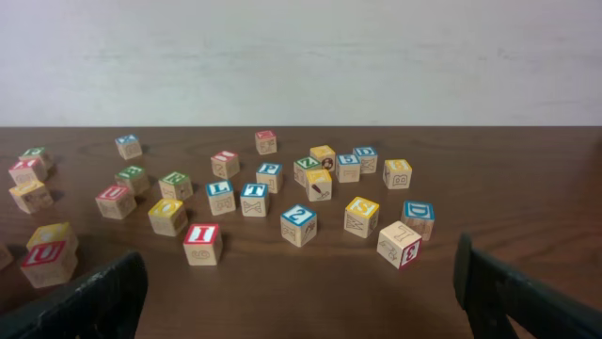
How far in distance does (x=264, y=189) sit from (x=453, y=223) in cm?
23.3

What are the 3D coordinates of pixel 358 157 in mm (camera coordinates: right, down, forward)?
(89, -15, 449)

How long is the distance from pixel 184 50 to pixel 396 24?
0.382 metres

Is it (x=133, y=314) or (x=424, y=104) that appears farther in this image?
(x=424, y=104)

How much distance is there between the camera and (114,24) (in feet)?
1.783

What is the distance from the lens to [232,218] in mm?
381

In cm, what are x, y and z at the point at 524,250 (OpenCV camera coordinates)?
(24.7, 8.9, 33.0)

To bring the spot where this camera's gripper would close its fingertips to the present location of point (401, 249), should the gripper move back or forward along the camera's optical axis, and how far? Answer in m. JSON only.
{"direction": "forward", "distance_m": 0.201}

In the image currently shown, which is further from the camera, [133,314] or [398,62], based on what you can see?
[398,62]

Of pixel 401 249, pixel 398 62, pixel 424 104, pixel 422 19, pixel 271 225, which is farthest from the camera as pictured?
pixel 424 104

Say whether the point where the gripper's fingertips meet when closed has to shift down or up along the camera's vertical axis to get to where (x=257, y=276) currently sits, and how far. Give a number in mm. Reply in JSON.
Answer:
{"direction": "down", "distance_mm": 74}

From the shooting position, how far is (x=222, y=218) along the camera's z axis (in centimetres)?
38.2

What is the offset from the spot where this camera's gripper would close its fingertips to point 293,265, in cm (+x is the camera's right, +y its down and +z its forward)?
(-0.4, 6.6, 22.2)

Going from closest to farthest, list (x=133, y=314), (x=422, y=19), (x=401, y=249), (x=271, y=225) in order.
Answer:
1. (x=133, y=314)
2. (x=401, y=249)
3. (x=271, y=225)
4. (x=422, y=19)

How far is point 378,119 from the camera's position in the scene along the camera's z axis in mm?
616

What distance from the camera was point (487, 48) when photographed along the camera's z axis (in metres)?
0.540

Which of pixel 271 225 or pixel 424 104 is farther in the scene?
pixel 424 104

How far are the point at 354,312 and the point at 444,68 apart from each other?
480mm

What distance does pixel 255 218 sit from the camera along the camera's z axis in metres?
0.381

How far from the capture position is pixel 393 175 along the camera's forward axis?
420 mm

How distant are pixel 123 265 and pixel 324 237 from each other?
0.931ft

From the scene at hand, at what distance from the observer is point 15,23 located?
551 millimetres

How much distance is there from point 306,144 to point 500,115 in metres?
0.398

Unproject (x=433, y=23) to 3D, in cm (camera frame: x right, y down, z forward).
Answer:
(23.3, -24.9, 52.2)

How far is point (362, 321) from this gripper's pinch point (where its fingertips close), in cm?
20.1

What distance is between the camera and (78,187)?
446 mm

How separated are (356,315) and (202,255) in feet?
0.522
